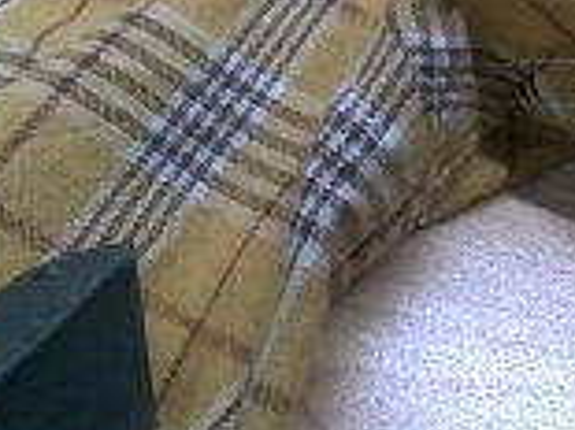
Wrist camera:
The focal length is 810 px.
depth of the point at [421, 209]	108 mm
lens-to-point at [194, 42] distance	106 mm
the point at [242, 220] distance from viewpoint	104 mm
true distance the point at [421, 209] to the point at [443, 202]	4 mm
